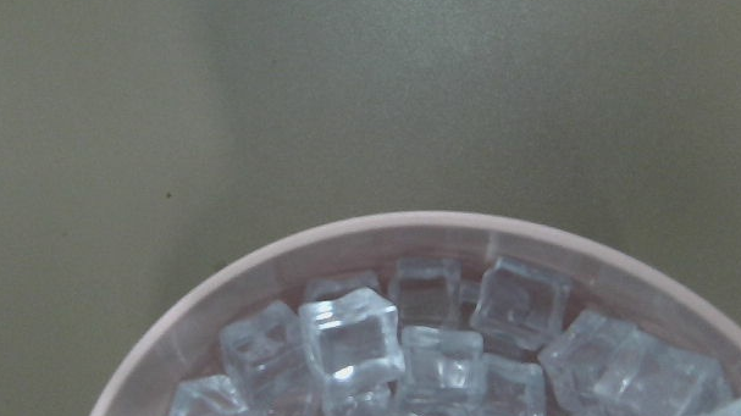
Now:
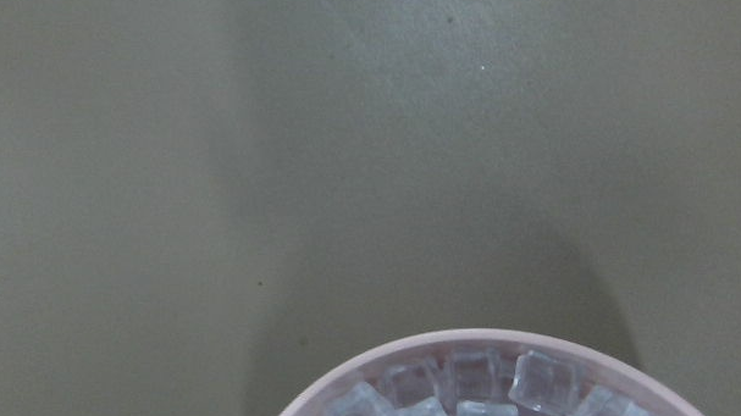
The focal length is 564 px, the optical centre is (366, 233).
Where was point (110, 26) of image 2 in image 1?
out of view
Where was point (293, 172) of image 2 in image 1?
[212, 53]
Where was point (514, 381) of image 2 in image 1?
[478, 305]
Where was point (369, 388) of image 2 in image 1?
[286, 310]
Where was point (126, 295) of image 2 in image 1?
[2, 207]
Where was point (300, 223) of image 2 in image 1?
[220, 118]
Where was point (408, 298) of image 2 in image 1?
[351, 212]
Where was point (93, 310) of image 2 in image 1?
out of view
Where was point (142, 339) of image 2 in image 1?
[21, 262]
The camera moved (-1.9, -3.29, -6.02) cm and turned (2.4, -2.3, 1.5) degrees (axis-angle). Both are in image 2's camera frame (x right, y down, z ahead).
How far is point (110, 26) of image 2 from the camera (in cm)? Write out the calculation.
Same point in image 1: out of view, so can't triangulate
Depth ≈ 34.1 cm
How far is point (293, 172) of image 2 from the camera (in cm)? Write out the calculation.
Same point in image 1: (212, 53)
Lens distortion: small
Corrected for the turn = (212, 53) rotated by (-2.4, 2.3, -1.5) degrees = (234, 84)
Parallax in y = 84 - 172 = -88 px
Pixels from centre = 84 - 233 = -149 px
Depth = (focal length * move down - pixels from centre * move ahead) / parallax = (564 * (-3.29) - (-149) * (-6.02)) / (-88) = (-1855.56 - 896.98) / (-88) = -2752.54 / (-88) = 31.3 cm
